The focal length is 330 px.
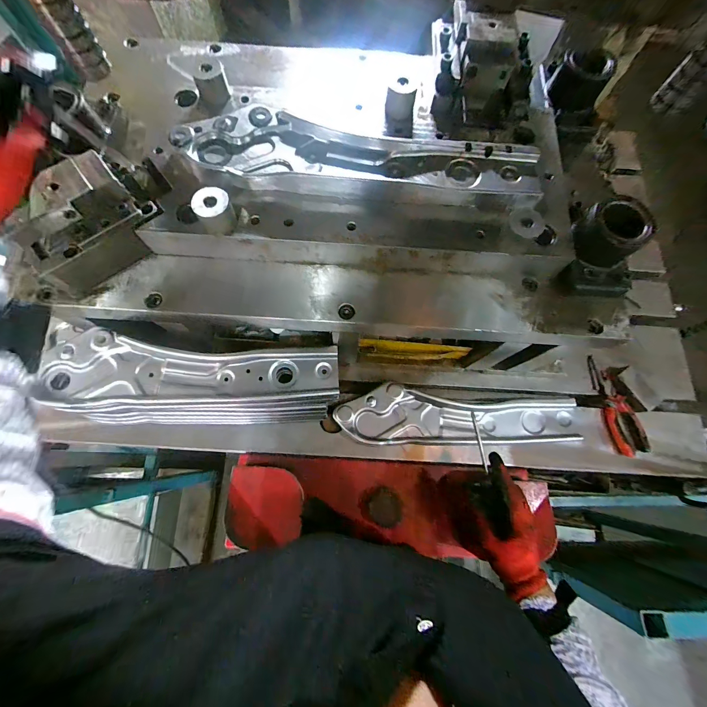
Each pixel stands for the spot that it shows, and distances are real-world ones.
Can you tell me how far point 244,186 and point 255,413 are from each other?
1.120ft

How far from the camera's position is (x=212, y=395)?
0.488 meters

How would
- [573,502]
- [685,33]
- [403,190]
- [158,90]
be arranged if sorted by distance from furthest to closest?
[573,502], [685,33], [158,90], [403,190]

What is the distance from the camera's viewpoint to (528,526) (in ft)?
1.366

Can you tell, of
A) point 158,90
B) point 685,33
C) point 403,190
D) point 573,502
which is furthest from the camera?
point 573,502

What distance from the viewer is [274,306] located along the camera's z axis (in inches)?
17.95

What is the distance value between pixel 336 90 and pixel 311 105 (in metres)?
0.080

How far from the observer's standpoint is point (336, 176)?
0.397m

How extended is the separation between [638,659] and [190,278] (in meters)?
1.416

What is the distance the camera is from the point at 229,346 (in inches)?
22.09

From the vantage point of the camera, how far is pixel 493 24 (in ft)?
1.363

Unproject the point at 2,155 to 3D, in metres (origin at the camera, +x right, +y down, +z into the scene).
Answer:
(-0.252, -0.142, 0.233)

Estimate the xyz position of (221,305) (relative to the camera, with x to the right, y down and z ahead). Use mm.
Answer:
(-180, -65, 444)

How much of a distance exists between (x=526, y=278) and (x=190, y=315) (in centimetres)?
45.4

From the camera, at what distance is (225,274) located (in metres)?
0.435

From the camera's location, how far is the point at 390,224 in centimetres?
42.8

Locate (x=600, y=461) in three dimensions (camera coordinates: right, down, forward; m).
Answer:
(0.509, 0.222, 0.671)

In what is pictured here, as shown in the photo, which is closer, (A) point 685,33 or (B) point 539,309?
(B) point 539,309

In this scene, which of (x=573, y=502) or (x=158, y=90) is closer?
(x=158, y=90)

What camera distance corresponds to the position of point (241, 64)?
0.525m

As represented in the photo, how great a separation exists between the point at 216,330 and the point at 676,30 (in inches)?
40.20

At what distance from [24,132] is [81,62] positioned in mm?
68

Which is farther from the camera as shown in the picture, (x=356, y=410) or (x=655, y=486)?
(x=655, y=486)
